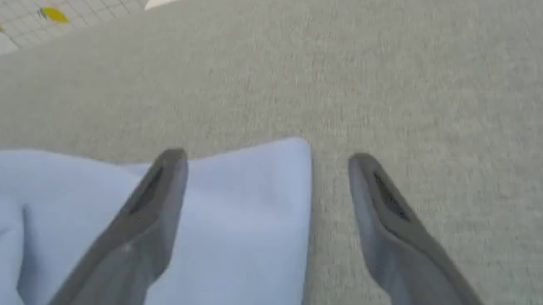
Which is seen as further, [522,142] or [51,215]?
[51,215]

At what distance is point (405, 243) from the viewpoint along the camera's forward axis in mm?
81

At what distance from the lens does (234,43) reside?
0.30 m

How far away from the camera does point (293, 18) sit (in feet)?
0.95

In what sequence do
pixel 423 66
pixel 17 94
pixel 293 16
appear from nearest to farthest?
pixel 423 66 → pixel 293 16 → pixel 17 94

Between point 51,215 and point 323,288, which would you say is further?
point 51,215

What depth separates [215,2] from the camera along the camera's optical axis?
1.163ft

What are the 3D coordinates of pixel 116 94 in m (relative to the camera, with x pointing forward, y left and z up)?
(0.316, 0.122, 0.046)

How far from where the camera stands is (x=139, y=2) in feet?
3.32

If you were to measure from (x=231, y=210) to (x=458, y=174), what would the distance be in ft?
0.33

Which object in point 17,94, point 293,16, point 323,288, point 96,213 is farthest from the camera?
point 17,94

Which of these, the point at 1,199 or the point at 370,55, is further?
the point at 370,55

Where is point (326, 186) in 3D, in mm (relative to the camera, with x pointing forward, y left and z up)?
(195, -26, -16)

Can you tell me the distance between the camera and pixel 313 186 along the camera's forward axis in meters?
0.20

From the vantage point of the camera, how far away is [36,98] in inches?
14.61

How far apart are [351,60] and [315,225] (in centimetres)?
10.4

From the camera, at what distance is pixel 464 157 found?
0.18m

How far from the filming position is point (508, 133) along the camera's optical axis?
17.8 cm

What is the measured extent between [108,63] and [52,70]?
87 millimetres

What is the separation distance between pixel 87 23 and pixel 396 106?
3.678ft

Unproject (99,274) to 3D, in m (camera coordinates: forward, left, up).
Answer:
(0.070, 0.029, -0.021)

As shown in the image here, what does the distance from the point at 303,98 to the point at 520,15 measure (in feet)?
0.40

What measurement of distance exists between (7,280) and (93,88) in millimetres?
195
